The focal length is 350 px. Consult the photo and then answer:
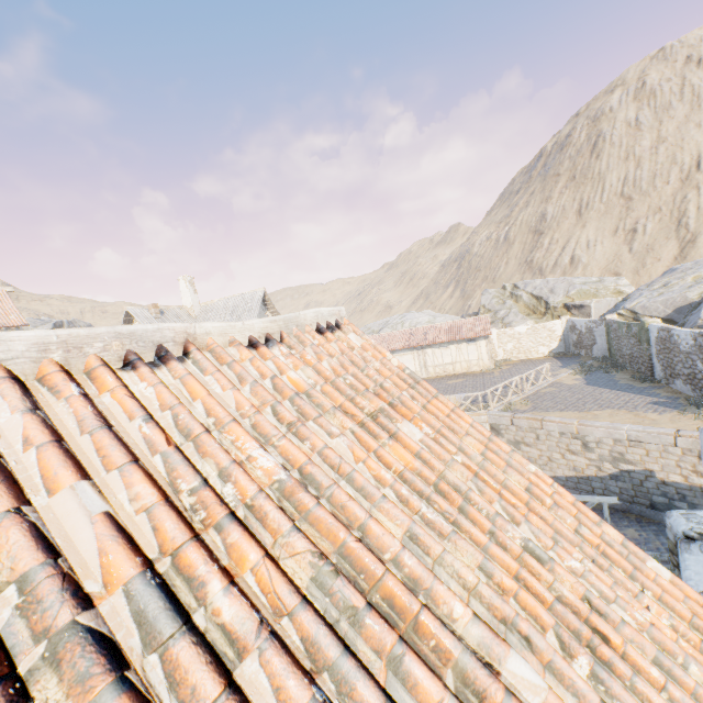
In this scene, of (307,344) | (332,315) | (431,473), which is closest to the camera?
(431,473)

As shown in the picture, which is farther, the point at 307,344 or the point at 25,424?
the point at 307,344

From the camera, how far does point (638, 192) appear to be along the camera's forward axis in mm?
52062

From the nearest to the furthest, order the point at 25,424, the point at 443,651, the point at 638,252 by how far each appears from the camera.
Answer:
the point at 25,424 → the point at 443,651 → the point at 638,252

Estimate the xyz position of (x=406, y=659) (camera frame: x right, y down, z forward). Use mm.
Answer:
(216, 1198, 1367)

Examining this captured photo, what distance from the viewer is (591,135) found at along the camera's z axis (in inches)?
2680

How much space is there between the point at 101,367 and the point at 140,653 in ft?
4.20

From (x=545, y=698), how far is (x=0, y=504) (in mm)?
2279

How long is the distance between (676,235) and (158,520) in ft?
196

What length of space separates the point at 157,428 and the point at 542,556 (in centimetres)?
246

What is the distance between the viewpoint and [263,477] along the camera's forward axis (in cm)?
179

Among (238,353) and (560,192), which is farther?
(560,192)

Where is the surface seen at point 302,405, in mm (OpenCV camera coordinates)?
(-329, 366, 2367)

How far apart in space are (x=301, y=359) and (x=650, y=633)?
2.97 m

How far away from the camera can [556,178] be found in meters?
69.6

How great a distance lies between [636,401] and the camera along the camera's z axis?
635 inches

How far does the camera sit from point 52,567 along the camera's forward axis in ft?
3.55

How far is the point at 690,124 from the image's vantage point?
53.8 meters

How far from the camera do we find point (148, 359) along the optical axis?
2072 mm

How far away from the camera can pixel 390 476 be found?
220 cm

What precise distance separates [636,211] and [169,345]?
66.7 m

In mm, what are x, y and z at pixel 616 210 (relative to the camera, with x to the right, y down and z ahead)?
(39951, -21258, 52938)

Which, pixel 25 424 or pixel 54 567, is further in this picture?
pixel 25 424
